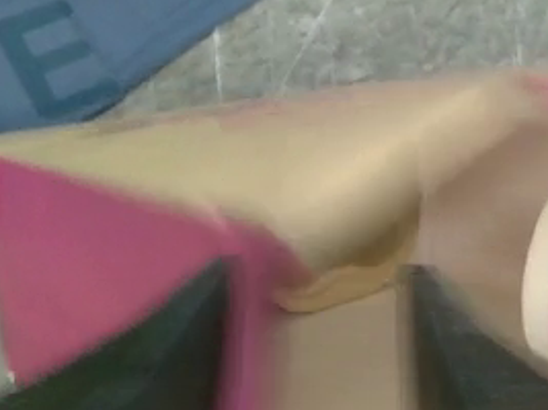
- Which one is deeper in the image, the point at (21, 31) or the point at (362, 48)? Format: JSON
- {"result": "point at (362, 48)"}
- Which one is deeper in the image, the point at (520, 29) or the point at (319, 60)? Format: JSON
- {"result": "point at (520, 29)"}
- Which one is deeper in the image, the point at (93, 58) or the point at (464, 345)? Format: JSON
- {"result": "point at (93, 58)"}
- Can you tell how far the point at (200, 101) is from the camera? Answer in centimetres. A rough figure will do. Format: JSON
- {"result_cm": 45}
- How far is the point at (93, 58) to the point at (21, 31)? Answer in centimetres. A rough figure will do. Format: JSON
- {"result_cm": 4}
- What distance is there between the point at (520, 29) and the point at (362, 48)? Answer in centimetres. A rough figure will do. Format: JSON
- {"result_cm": 14}
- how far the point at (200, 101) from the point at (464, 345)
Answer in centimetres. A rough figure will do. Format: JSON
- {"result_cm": 36}
